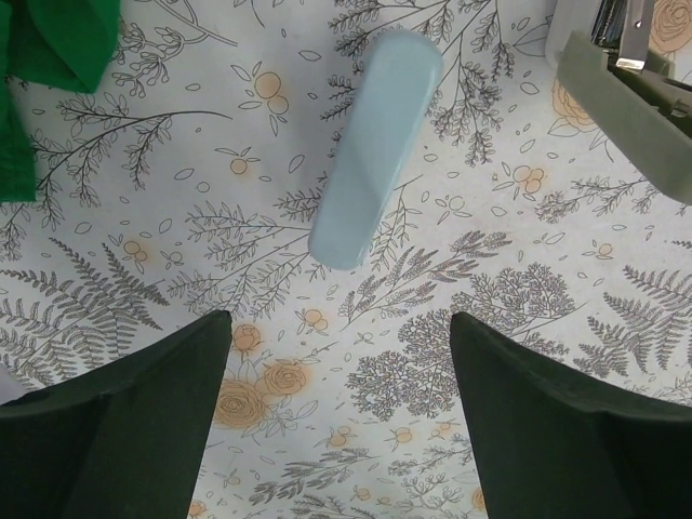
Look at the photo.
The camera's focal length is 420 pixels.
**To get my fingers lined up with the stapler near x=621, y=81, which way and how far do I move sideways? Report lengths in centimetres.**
right 9.7

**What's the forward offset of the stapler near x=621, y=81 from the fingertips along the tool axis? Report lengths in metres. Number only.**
0.057

